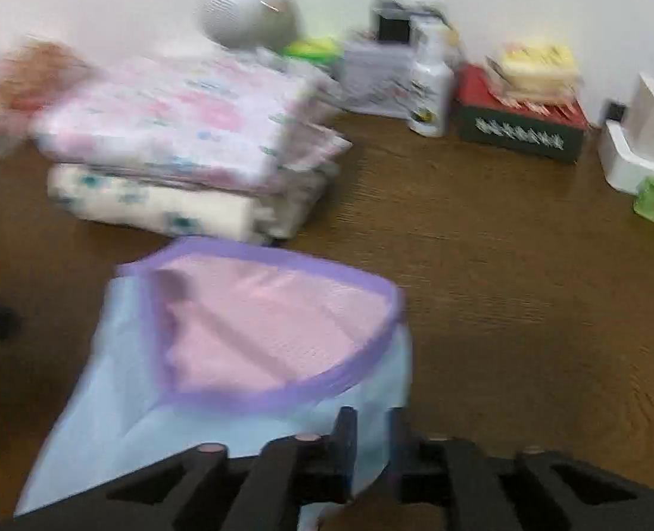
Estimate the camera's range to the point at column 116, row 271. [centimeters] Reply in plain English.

26.9 centimetres, roughly.

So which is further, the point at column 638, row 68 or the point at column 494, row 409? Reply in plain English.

The point at column 638, row 68 sits farther back.

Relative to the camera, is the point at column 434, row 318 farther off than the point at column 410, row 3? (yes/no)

No.

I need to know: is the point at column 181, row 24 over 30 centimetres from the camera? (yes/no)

Yes.

